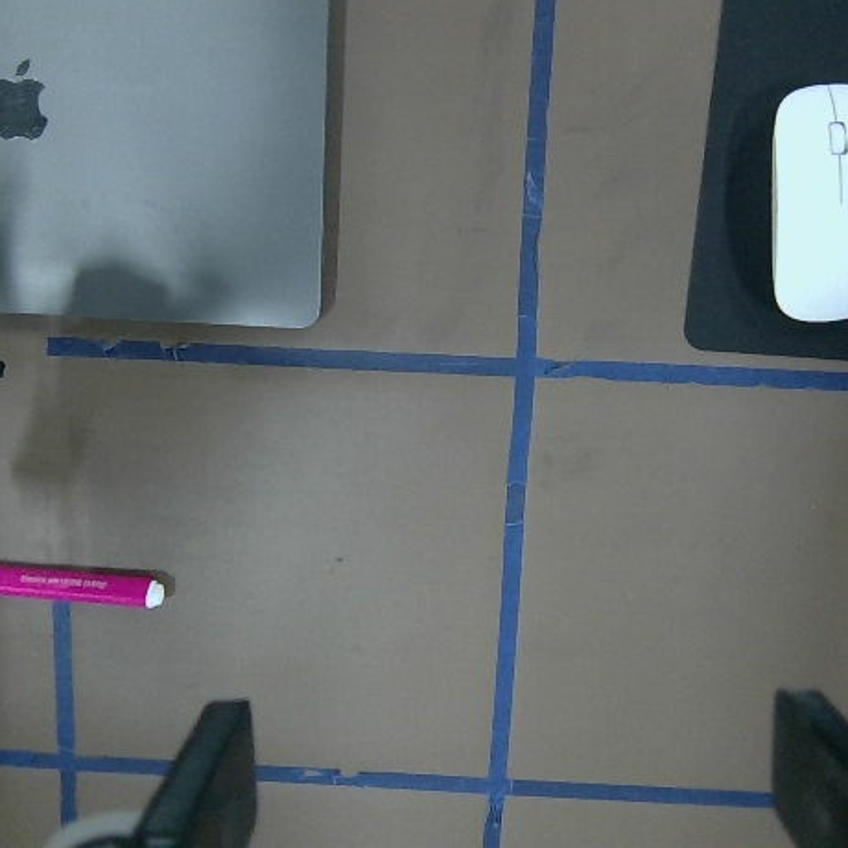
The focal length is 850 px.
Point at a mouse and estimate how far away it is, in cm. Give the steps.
Position in the image: (836, 161)
Edges: (836, 83), (836, 319)
Apparent size = 319 − 83 = 236 px
Actual size ≈ 11.2 cm
Depth = focal length × actual size ÷ apparent size = 850 × 11.2 ÷ 236 = 40.3 cm
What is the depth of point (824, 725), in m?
0.130
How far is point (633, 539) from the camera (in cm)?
45.9
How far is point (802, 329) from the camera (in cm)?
43.8
